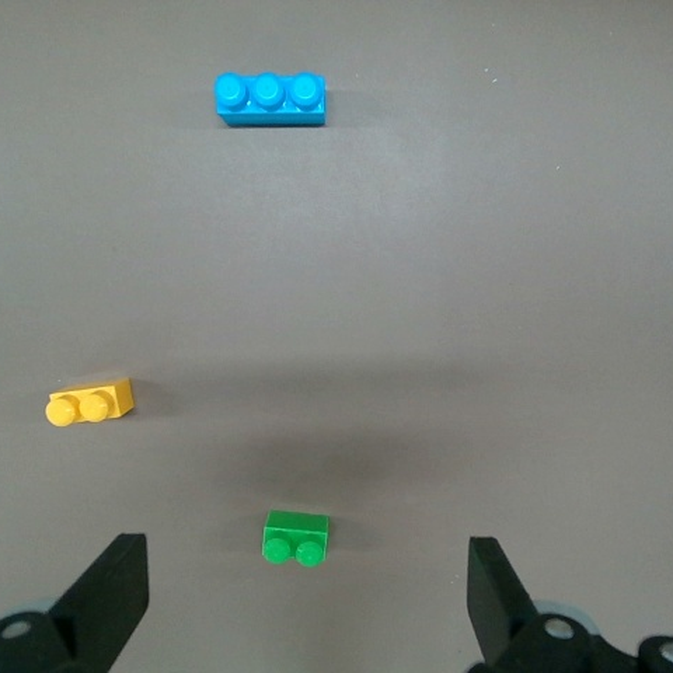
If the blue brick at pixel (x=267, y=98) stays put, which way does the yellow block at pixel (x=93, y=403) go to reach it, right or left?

right

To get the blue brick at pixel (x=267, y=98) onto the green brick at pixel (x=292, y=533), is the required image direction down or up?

down

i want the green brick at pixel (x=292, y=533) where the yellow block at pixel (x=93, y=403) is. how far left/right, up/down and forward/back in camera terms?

17.9 centimetres left, 13.2 centimetres up, 3.7 centimetres back

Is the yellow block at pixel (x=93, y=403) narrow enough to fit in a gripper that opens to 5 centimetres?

yes

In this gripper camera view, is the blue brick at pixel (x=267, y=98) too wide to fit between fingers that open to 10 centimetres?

no

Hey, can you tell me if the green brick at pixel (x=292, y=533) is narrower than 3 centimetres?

no

